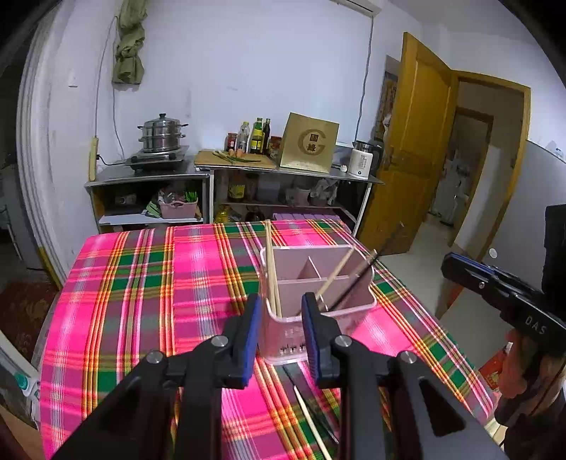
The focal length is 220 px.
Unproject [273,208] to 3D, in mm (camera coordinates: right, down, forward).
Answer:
(-47, -255, 1585)

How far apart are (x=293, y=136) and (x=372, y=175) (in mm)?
593

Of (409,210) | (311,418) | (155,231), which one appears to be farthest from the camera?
(409,210)

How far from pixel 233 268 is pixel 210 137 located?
122.6 centimetres

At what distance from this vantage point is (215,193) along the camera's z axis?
1392mm

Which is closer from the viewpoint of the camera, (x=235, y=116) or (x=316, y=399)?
(x=316, y=399)

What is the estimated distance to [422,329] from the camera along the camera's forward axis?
1.156 ft

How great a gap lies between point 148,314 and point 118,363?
10.7 cm

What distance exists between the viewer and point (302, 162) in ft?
3.810

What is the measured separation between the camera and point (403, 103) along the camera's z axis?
110.4cm

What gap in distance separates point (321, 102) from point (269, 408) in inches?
67.94

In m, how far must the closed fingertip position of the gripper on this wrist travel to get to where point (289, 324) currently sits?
0.117

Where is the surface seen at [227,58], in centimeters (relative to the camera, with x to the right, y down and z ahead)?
(-34.6, -122.3, 102.9)

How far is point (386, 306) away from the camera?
0.407 meters

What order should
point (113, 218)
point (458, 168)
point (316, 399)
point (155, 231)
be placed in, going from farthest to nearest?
1. point (458, 168)
2. point (113, 218)
3. point (155, 231)
4. point (316, 399)

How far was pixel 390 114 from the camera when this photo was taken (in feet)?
3.950

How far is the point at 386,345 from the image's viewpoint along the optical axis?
12.74 inches

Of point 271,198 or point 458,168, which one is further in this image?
point 458,168

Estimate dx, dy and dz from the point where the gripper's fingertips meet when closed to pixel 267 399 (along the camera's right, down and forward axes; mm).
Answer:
(-16, 171, 102)

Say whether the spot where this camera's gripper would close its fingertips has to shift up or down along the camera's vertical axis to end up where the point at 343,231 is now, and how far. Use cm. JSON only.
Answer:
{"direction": "up", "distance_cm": 7.0}

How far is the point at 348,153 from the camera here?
1.389 meters

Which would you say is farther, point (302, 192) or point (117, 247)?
point (302, 192)

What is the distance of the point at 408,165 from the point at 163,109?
1830 mm

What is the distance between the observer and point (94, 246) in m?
0.406

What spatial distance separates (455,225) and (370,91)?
313.2 centimetres

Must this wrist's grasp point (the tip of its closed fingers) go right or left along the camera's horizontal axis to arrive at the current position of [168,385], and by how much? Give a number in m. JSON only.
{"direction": "left", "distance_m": 0.040}

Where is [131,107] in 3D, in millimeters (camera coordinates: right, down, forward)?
(-1013, -925, 1005)
